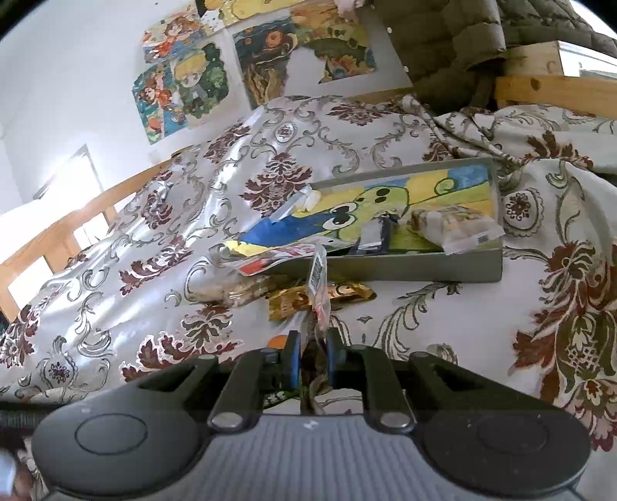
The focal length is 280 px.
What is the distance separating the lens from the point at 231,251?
0.406 m

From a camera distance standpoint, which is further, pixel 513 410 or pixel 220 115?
pixel 220 115

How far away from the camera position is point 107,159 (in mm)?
1208

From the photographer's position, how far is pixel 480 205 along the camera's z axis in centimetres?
31.6

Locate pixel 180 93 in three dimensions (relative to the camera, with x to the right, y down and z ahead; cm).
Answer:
(-59.3, -78.0, 101.4)

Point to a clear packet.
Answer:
(319, 293)

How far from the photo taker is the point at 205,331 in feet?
0.999

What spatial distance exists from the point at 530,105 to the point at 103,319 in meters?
0.793

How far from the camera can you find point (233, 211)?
593 mm

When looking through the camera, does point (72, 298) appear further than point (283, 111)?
No

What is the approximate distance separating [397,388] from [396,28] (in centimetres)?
92.8

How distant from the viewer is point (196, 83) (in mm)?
988

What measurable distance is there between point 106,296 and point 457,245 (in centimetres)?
47.8

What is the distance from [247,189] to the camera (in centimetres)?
61.4

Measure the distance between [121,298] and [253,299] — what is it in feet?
0.789

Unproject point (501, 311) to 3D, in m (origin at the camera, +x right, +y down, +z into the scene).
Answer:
(0.154, 0.037, 0.193)

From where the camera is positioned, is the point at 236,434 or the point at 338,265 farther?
the point at 338,265

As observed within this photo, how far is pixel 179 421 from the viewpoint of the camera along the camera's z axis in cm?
5.1

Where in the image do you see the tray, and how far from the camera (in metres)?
(424,266), 0.244 metres
